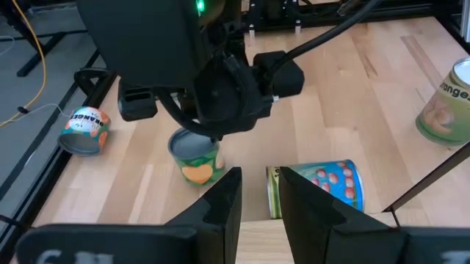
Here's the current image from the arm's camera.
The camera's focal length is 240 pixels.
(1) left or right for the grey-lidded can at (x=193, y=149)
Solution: left
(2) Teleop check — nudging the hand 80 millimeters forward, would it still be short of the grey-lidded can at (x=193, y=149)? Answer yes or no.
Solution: Yes
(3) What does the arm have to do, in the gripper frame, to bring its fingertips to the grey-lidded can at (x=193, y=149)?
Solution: 65 millimeters to the left / 63 millimeters down / 176 millimeters forward
